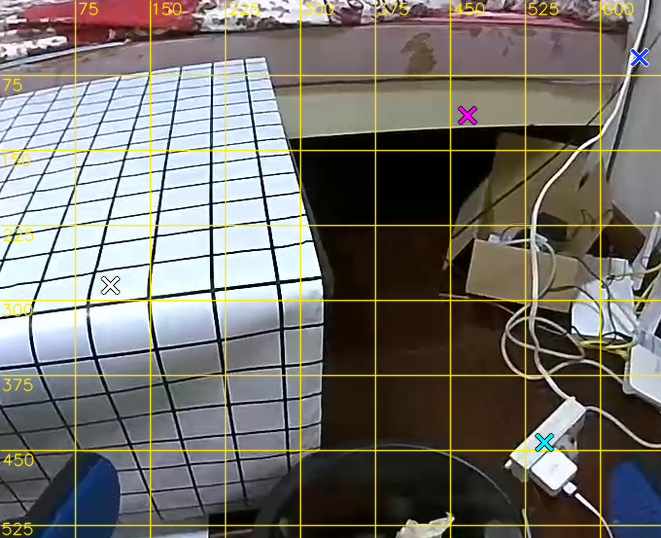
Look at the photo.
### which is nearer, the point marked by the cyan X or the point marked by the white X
The point marked by the white X

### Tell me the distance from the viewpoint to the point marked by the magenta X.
104 centimeters

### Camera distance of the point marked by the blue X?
102 centimeters

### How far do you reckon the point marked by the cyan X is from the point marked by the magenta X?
59 centimeters

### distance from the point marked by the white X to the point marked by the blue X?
107 centimeters

